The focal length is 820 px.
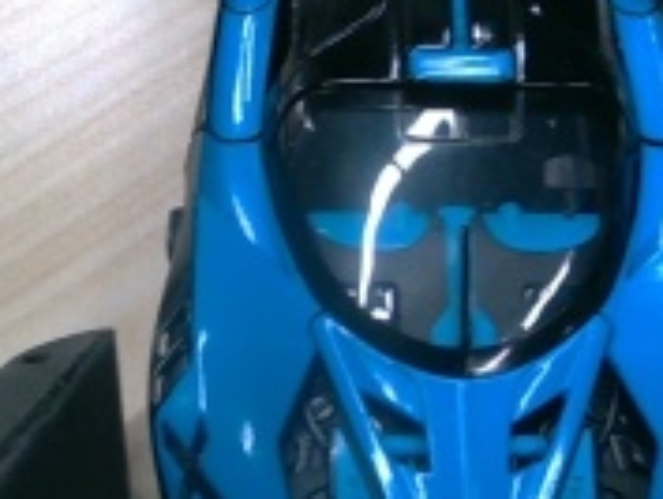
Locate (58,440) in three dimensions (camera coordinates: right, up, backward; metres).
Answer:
(-0.025, -0.018, -0.074)

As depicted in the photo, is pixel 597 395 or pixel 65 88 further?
pixel 65 88

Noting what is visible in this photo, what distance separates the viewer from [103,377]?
0.278ft

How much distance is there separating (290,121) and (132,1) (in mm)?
76

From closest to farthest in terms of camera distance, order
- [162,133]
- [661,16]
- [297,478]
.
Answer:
1. [297,478]
2. [661,16]
3. [162,133]

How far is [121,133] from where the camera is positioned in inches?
5.34

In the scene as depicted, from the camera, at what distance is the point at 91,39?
0.483 feet

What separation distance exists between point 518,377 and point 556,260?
0.013 m

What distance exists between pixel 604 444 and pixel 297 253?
3.6 cm

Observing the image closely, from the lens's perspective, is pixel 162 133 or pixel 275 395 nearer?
pixel 275 395

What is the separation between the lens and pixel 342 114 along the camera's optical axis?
0.292 ft

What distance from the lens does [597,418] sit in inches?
3.01

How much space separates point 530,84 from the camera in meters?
0.088

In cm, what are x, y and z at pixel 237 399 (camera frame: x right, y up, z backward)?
(-0.9, -1.4, -7.7)

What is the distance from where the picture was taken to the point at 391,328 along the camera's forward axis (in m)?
0.081

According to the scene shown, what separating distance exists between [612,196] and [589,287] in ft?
0.035

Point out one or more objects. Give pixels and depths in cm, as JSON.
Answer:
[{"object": "blue toy car", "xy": [462, 309], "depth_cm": 8.1}]

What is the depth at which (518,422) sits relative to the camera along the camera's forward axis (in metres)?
0.076
